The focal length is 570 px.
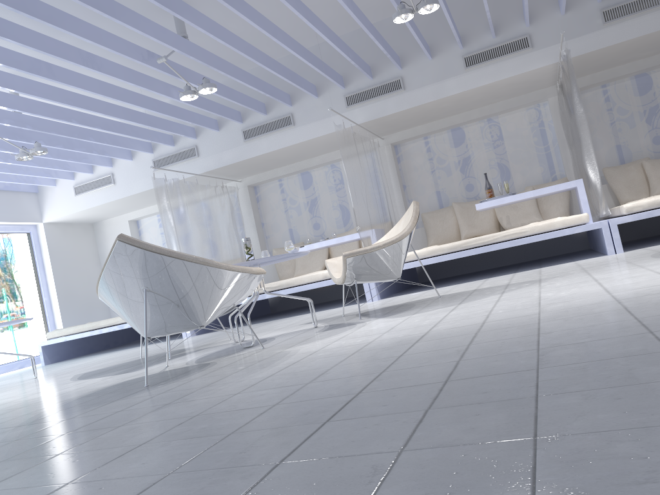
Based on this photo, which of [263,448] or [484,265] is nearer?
[263,448]

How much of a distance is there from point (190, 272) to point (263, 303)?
5.23 meters

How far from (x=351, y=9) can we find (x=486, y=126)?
125 inches

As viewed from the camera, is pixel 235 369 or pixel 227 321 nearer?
pixel 235 369

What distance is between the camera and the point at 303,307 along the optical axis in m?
7.86

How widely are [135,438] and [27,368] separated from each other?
6847 millimetres

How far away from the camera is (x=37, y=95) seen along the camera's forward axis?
16.8ft

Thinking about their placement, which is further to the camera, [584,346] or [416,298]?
[416,298]

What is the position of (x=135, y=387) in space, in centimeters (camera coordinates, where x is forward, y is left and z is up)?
(281, 96, -69)

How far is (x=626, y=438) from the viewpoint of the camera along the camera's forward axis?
2.79ft

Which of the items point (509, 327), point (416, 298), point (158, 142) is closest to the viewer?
point (509, 327)

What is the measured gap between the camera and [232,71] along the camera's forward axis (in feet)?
18.5

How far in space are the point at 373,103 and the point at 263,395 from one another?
5282 mm

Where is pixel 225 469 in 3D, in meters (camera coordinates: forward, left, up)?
(1.13, 0.21, -0.44)

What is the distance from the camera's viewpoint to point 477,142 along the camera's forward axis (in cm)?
738

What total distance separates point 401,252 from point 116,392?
2044 millimetres

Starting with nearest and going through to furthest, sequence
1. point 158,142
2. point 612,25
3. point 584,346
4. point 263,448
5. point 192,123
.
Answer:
point 263,448, point 584,346, point 612,25, point 192,123, point 158,142

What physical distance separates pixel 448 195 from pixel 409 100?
5.23 feet

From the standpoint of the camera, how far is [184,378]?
274 cm

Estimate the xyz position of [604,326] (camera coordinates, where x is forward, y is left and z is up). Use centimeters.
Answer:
(176, -85, -24)

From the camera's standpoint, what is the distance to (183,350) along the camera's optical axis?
4.55 metres

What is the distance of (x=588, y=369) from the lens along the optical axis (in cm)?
129

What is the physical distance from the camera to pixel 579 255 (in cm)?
583
